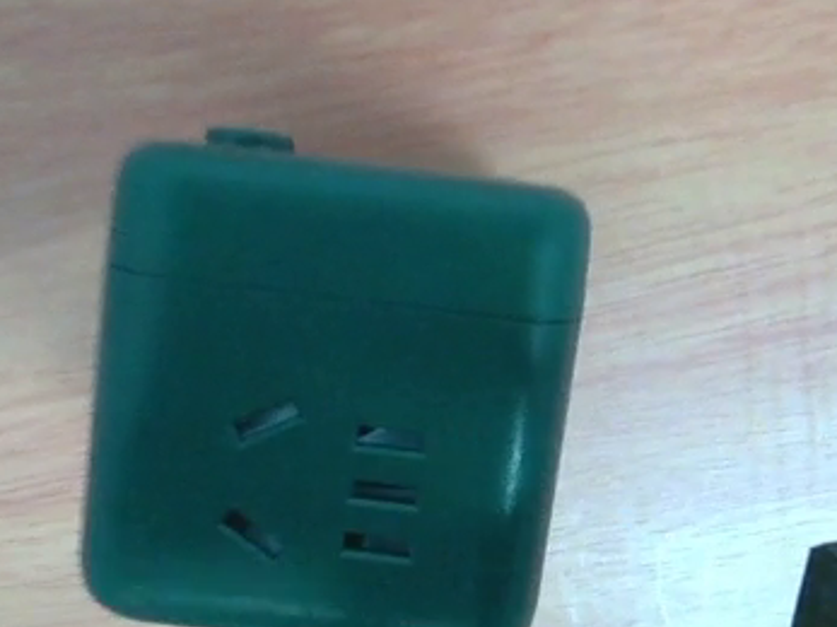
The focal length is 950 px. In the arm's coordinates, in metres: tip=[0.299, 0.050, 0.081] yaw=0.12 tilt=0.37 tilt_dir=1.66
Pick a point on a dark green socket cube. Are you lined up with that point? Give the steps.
Dark green socket cube: pixel (338, 348)
Where the gripper would land: (360, 527)
Error right in the image ≈ -0.002 m
Error up in the image ≈ 0.021 m
Image right, in the arm's axes = (cos(yaw), sin(yaw)) = (cos(0.12), sin(0.12)) = (0.993, 0.120)
Image up, in the arm's axes = (-sin(yaw), cos(yaw)) = (-0.120, 0.993)
Move = error right × image right + error up × image up = -0.002 × (0.993, 0.120) + 0.021 × (-0.120, 0.993) = (-0.005, 0.021) m
Target = tip + move = (0.299, 0.050) + (-0.005, 0.021) = (0.294, 0.071) m
Distance to move = √((-0.005)² + 0.021²) = 0.022 m
Lined up (within 0.02 m)? 0.022 ≥ 0.02, so no
